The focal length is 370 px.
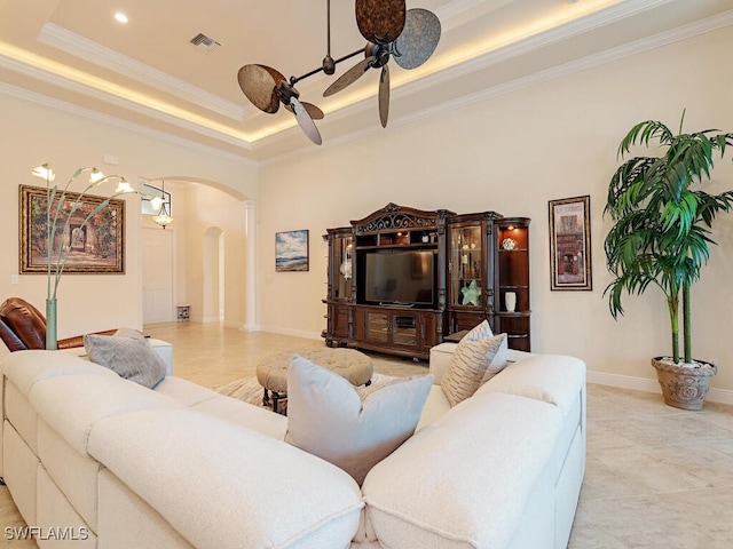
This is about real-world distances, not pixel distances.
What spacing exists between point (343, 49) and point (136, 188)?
379 centimetres

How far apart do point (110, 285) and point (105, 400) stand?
5092 millimetres

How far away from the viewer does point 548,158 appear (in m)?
4.15

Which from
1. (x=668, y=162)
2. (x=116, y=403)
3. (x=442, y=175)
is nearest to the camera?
(x=116, y=403)

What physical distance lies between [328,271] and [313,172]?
200 centimetres

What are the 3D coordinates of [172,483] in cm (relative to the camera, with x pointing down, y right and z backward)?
(46, -42, -80)

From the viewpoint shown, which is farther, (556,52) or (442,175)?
(442,175)

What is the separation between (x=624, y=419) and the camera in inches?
115

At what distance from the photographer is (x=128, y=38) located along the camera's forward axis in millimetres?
4113

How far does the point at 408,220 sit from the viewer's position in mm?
4840

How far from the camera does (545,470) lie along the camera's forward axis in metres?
1.03

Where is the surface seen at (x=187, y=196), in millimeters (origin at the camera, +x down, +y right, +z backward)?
(-1995, -4558, -9328)

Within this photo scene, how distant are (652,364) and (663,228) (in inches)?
50.8

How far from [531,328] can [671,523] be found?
8.62 feet

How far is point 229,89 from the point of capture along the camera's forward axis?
5.25 metres

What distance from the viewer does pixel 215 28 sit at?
12.9 feet

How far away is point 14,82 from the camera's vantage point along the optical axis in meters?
4.45

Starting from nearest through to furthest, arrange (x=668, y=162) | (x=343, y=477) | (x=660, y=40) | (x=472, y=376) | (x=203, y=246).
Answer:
(x=343, y=477) < (x=472, y=376) < (x=668, y=162) < (x=660, y=40) < (x=203, y=246)

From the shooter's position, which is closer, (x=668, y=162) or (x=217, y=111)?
(x=668, y=162)

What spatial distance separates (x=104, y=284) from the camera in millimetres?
5328

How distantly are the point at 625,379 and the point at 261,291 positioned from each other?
6158mm

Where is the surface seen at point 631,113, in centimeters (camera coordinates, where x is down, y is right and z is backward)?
(-162, 267, -369)

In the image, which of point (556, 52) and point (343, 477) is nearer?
point (343, 477)
